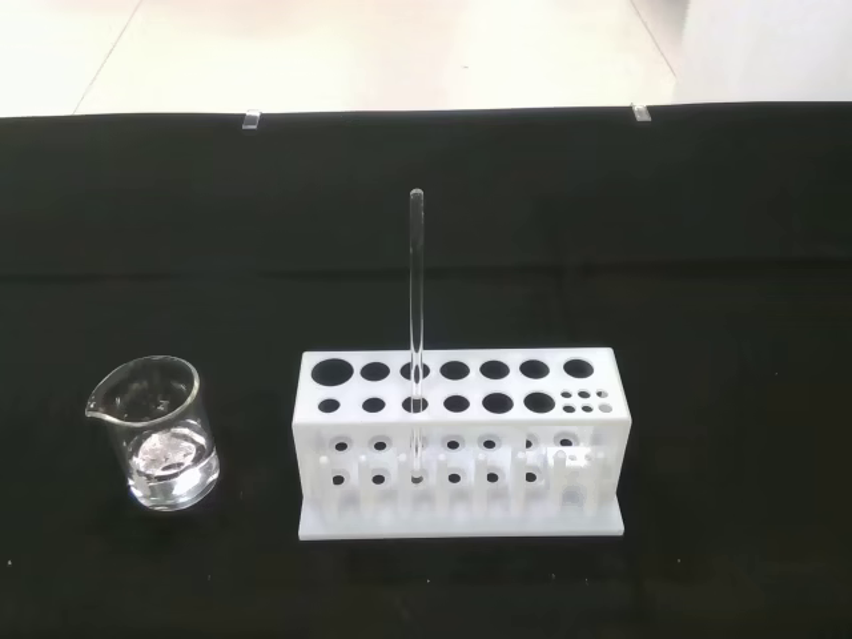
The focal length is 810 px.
Length of the white plastic test tube rack? A rough figure will do. Tell me briefly.
I'd put the white plastic test tube rack at 0.23 meters.
Does the white plastic test tube rack fit in 0.18 meters of space side to side? (yes/no)
Yes.
Please report the distance between the lens and the white plastic test tube rack. A rough figure will do. Tell me briefly.
That's 0.55 meters.
